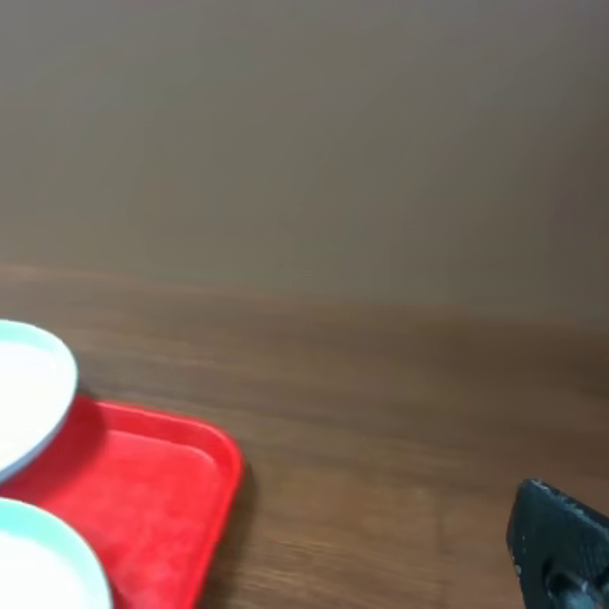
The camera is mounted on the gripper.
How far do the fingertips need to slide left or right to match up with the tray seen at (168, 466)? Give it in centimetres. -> left by 5.3
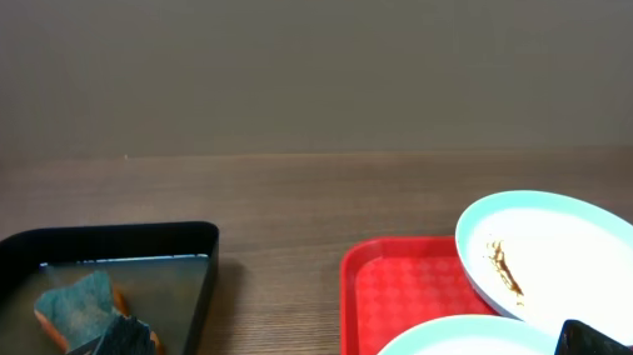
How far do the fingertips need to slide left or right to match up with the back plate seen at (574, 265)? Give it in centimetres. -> right by 20.4
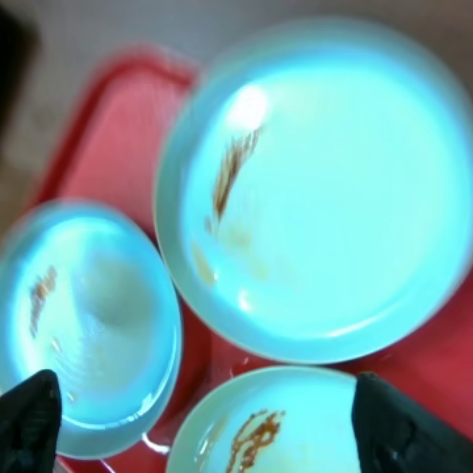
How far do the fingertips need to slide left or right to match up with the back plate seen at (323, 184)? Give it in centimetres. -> right by 6.7
